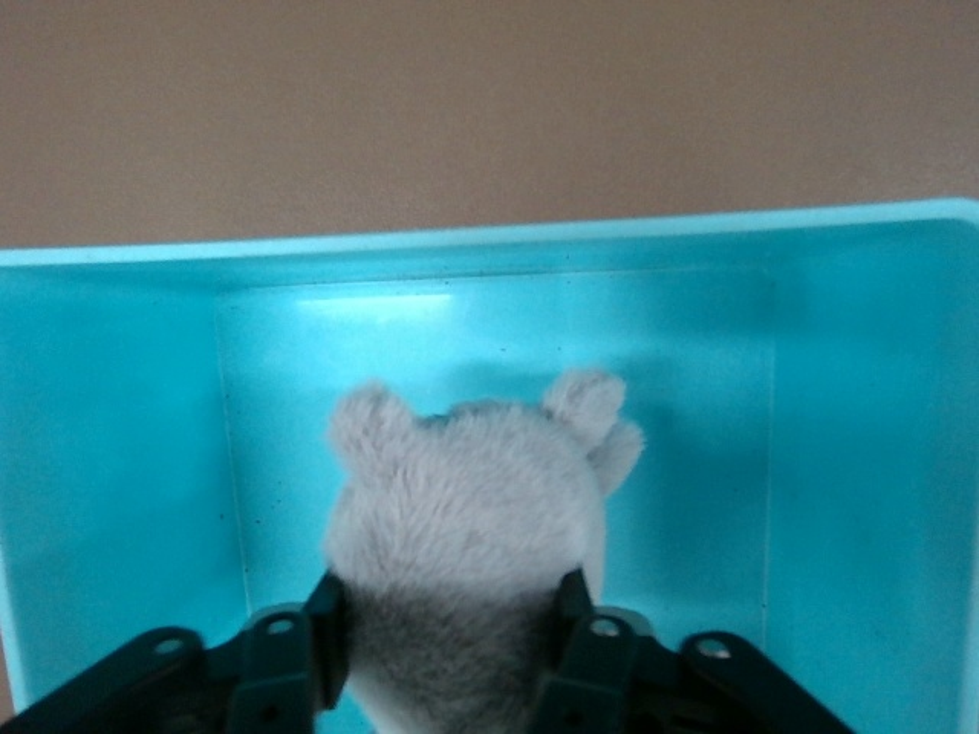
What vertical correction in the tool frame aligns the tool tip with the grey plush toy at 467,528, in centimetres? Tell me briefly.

Roughly 3.0 cm up.

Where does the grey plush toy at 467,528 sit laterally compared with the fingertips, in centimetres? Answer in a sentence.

That's 0.4 cm right.

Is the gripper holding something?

Yes, the gripper's jaws are closed around a fuzzy grey plush toy.

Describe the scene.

A black two-jawed gripper holds a fuzzy grey plush toy with rounded ears over a bright blue bin. The bin looks otherwise empty, with a few dark specks inside, and it sits on a plain brown surface.

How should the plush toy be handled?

Grip it firmly enough that its soft body compresses a little without slipping, and keep the jaws from snagging its fur.

